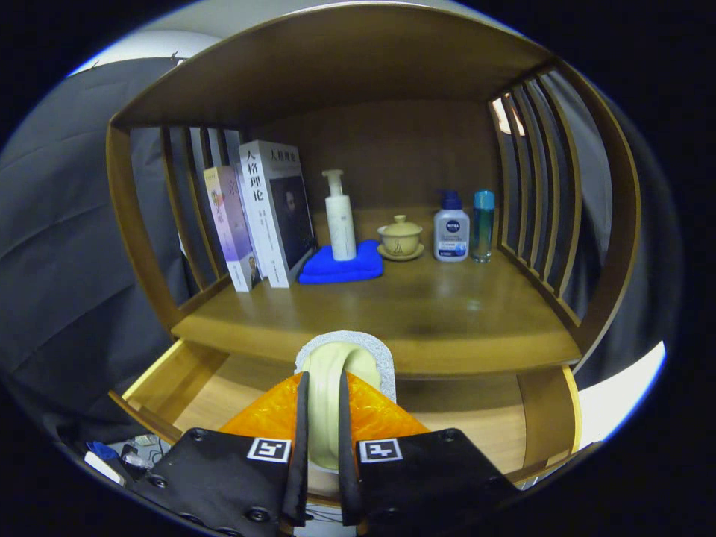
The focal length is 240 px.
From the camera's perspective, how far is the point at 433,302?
0.301m

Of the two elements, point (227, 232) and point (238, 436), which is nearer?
point (238, 436)

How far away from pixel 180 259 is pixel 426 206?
813 millimetres

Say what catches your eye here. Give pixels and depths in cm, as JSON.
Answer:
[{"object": "countertop", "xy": [414, 314], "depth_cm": 28.2}, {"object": "open drawer", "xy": [197, 387], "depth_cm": 27.4}]

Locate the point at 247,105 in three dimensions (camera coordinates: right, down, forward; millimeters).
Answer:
(-178, -331, 298)

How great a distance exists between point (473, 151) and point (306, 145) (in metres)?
0.341

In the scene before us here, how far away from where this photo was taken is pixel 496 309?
10.55 inches

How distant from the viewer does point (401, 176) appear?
0.451 m

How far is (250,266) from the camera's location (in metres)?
0.379

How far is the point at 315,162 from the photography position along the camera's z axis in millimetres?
461

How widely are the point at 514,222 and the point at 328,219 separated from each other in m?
0.351

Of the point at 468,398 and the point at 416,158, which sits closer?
the point at 468,398

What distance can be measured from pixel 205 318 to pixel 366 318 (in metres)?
0.231

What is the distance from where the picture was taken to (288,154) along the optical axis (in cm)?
38.2

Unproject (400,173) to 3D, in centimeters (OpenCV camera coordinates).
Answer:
(8.8, -21.6, 44.9)

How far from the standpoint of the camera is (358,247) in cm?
48.0

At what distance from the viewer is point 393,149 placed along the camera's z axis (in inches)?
16.87
